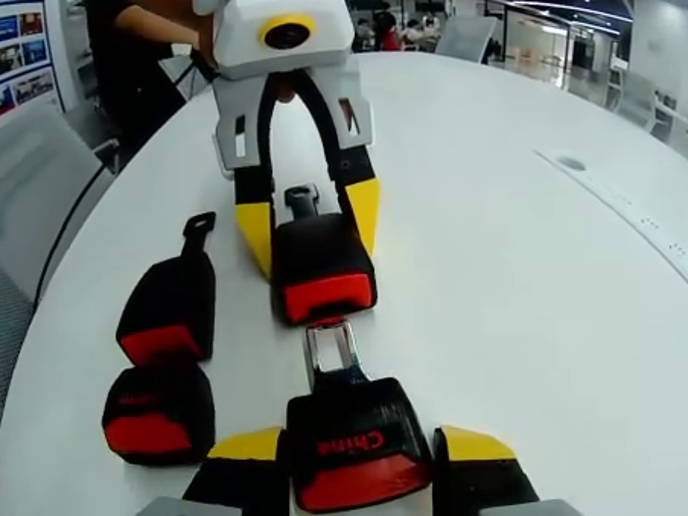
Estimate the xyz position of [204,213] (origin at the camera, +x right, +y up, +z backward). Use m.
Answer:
(-0.131, 0.044, -0.283)

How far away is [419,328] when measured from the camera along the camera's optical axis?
170mm

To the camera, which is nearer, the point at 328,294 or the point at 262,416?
the point at 262,416

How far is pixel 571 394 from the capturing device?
0.126 meters

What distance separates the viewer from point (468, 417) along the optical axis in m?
0.128

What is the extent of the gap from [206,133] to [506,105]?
57.2cm

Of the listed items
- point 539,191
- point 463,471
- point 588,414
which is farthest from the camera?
point 539,191

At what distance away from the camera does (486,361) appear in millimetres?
150

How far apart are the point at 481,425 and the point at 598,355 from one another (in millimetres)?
92

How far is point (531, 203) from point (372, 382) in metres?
0.236

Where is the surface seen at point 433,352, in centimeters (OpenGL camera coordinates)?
(4.7, -4.8, -15.8)

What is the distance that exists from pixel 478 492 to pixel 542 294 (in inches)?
6.14

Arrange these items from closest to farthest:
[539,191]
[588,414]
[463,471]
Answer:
[463,471]
[588,414]
[539,191]

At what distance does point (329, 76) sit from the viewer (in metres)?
0.181

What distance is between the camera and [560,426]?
11.5cm

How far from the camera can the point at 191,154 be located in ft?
1.439

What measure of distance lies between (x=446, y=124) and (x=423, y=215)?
255 millimetres

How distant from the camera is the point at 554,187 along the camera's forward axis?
28.2 centimetres

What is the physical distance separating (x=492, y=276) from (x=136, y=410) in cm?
21.6

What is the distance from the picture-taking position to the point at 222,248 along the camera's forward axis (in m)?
0.242

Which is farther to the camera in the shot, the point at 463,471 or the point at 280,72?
the point at 280,72

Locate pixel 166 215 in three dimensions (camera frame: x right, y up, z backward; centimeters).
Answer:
(-18.6, 4.9, -30.1)

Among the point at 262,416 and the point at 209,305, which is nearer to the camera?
the point at 262,416
